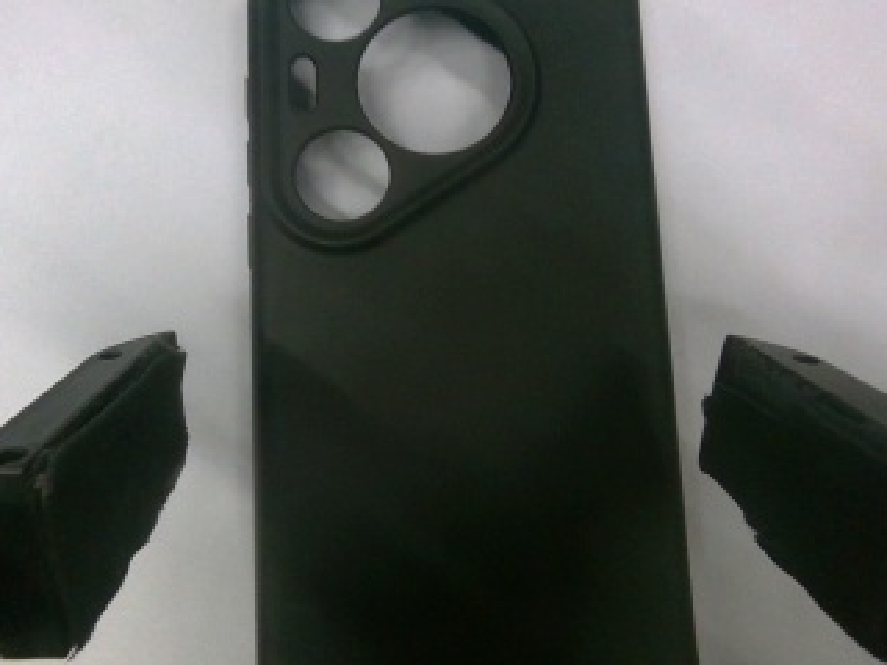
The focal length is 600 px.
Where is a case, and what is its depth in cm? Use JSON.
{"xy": [461, 417], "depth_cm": 10.7}
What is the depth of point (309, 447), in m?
0.11
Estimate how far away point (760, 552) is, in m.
0.11
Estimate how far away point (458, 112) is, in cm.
12.4
